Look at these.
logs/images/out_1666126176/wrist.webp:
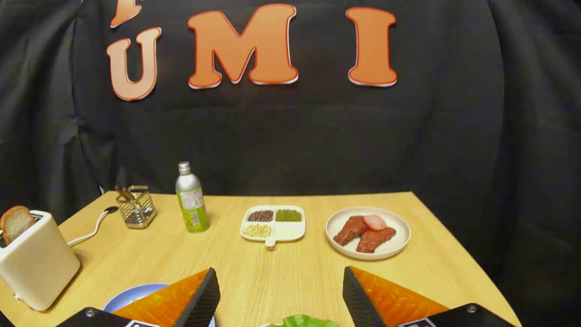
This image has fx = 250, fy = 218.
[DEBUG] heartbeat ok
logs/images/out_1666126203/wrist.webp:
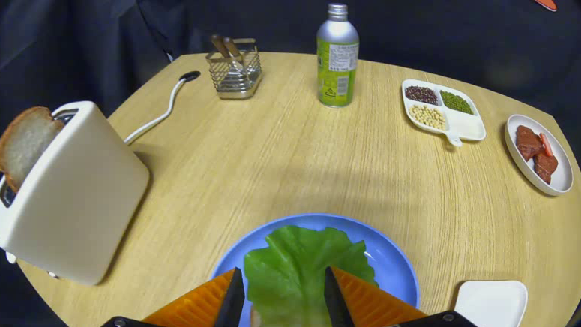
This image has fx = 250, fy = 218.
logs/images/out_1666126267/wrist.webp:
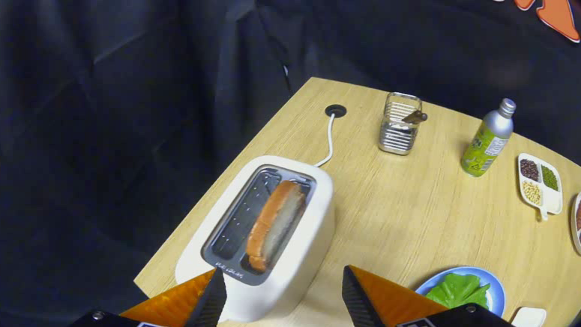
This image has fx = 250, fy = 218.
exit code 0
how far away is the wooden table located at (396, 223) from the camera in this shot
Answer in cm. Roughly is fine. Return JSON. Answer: {"answer_cm": 40}
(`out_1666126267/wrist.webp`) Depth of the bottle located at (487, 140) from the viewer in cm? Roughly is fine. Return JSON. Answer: {"answer_cm": 34}
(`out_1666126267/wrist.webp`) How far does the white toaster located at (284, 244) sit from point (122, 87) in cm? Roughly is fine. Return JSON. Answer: {"answer_cm": 66}
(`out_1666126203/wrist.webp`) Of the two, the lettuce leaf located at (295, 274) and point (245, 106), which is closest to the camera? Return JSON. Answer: {"answer": "lettuce leaf located at (295, 274)"}
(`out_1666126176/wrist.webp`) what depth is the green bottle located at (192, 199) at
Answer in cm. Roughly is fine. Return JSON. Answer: {"answer_cm": 55}
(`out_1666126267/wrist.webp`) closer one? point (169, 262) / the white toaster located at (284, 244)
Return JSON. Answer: {"answer": "white toaster located at (284, 244)"}
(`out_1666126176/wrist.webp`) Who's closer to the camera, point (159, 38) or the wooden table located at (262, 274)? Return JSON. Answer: {"answer": "wooden table located at (262, 274)"}
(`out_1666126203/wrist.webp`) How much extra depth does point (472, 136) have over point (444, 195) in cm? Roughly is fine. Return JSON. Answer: {"answer_cm": 5}
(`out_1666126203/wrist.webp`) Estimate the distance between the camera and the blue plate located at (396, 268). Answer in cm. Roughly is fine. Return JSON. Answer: {"answer_cm": 21}
